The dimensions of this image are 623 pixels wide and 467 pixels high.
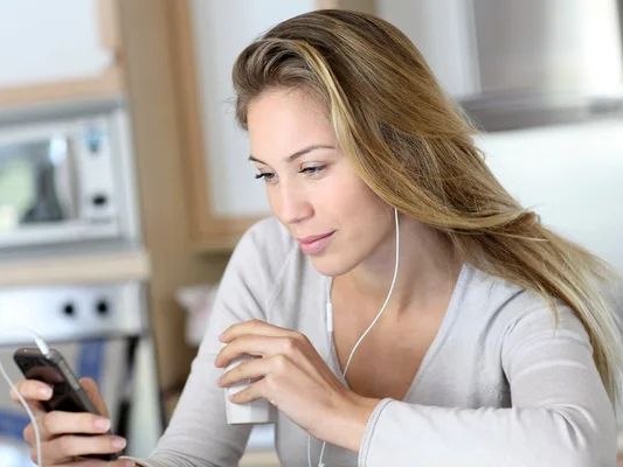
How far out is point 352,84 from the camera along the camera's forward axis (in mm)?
1211

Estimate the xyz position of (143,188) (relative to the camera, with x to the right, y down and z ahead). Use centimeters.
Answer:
(-43, -11, 241)

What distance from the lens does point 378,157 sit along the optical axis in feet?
3.98

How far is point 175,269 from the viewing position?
257 centimetres

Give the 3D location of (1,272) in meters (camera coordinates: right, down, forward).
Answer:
(-0.80, 0.10, 2.45)

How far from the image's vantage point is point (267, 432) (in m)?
2.38

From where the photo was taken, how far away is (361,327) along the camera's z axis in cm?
142

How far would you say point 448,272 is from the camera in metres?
1.40

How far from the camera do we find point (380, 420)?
3.43 ft

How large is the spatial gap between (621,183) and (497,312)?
3.79 ft

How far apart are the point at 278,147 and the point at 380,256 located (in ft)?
0.92

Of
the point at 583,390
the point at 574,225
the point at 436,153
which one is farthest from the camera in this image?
the point at 574,225

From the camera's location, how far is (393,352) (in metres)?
1.39

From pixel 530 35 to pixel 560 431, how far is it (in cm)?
143

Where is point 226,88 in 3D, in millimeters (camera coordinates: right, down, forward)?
(-234, -400, 2600)

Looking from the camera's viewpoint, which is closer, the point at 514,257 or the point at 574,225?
the point at 514,257

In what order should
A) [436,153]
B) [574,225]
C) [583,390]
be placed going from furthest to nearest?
1. [574,225]
2. [436,153]
3. [583,390]

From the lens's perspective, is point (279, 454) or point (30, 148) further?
point (30, 148)

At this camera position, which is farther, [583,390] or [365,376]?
[365,376]

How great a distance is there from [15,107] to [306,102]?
4.75 ft

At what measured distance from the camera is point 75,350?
7.88 feet

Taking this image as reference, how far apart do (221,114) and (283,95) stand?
4.56 ft

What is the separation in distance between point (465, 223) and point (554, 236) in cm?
17
